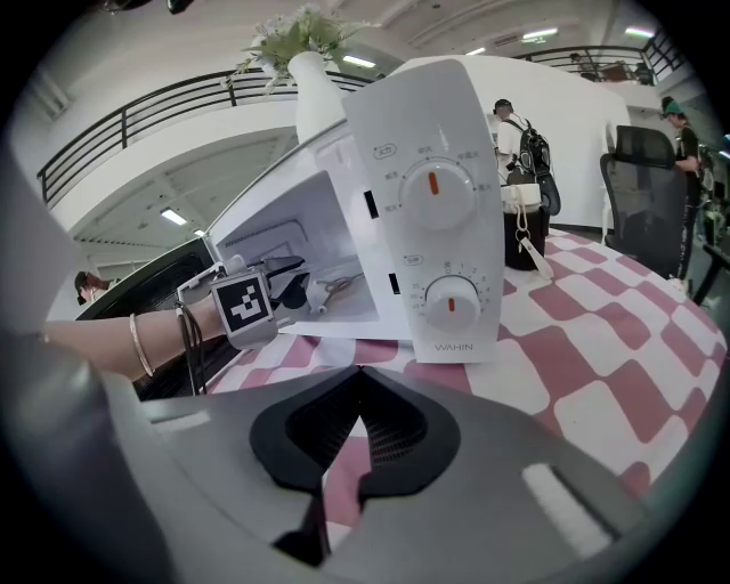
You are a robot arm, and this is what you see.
The surface at (x=224, y=297) and the surface at (x=453, y=260): which of them is farther from the lens?
Answer:
The surface at (x=224, y=297).
What's the straight distance from the surface at (x=453, y=260) over to the surface at (x=224, y=207)?
Answer:
About 467.8 centimetres.
Does the surface at (x=323, y=228) fall at a range of less than 70 centimetres from the camera? Yes or no?
Answer:
Yes.
Is it the surface at (x=228, y=281) or the surface at (x=491, y=171) that's closer to the camera?
Answer:
The surface at (x=491, y=171).
Distance of the surface at (x=224, y=207) from the lens?
Answer:
About 302.3 centimetres.
From where this photo was taken, how far away is the surface at (x=412, y=329)?
Answer:
About 15.0 centimetres.
